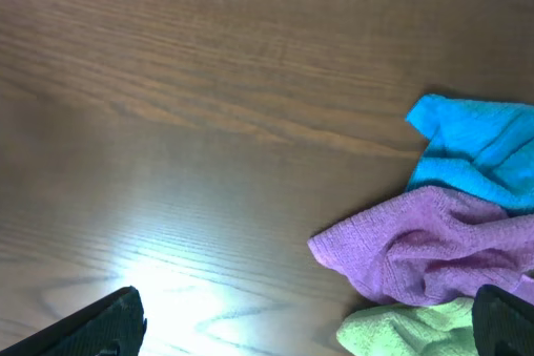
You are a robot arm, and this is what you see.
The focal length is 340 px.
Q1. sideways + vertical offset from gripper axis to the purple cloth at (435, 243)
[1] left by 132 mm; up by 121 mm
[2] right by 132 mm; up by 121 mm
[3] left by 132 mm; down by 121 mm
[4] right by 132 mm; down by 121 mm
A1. 4

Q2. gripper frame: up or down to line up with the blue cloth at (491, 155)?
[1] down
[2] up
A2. 1

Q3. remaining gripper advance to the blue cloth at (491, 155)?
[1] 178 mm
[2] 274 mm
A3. 2

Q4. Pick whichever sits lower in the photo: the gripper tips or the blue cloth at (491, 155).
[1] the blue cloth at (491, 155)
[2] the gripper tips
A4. 2

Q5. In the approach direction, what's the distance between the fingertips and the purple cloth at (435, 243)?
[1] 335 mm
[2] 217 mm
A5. 2

